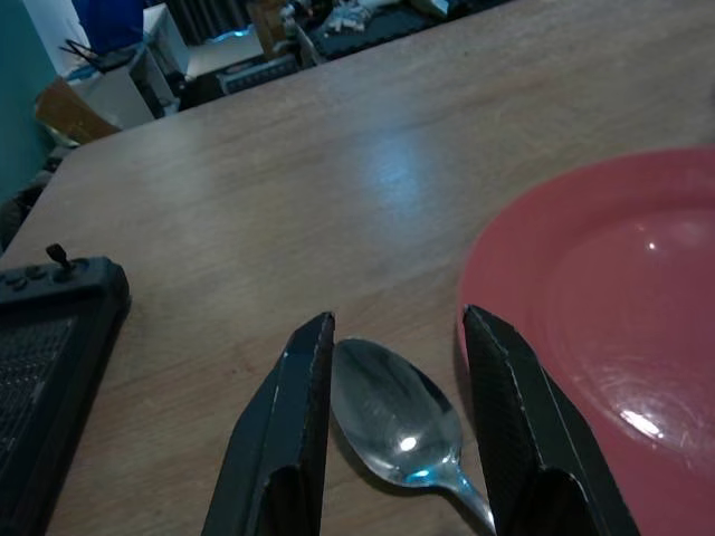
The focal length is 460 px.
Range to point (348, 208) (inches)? 12 in
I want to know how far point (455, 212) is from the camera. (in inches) 11 in
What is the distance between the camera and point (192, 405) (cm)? 21 cm
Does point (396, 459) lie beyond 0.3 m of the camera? no
